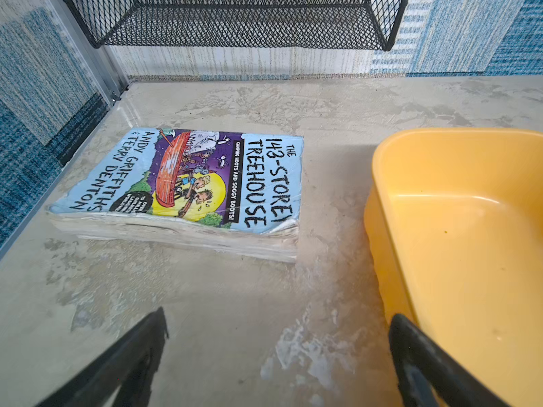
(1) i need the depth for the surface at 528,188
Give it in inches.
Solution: 7.0 in
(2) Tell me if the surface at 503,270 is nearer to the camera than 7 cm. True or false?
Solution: false
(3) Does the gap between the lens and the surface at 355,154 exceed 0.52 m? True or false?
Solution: false
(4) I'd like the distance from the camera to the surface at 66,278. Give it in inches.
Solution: 7.3 in
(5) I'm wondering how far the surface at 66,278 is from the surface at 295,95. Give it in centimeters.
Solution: 31.8 cm
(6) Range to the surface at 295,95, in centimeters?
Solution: 33.0 cm
